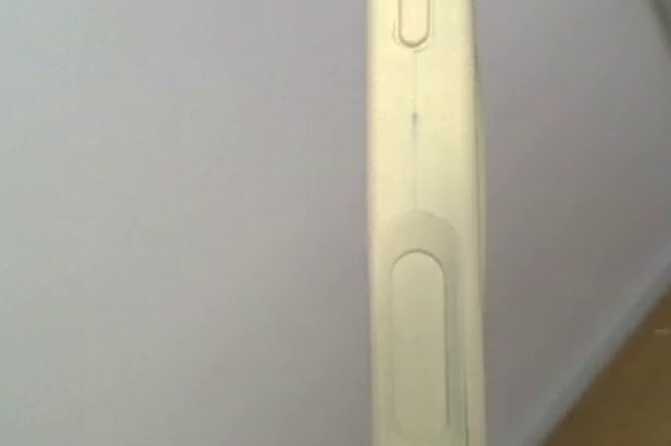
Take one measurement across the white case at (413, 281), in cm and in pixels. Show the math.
Physical size ≈ 1.2 cm
Opposite edges: (370, 282), (481, 280)
Apparent size = √((481 - 370)² + (282 - 280)²) = 111 px
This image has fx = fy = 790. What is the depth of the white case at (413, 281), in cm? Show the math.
Depth = focal length × physical size / apparent size = 790 × 1.2 / 111 = 8.5 cm
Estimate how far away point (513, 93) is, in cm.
66.2
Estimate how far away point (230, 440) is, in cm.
56.2
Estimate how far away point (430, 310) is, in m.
0.082
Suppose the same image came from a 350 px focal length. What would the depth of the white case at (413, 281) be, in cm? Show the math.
Depth = focal length × physical size / apparent size = 350 × 1.2 / 111 = 3.8 cm
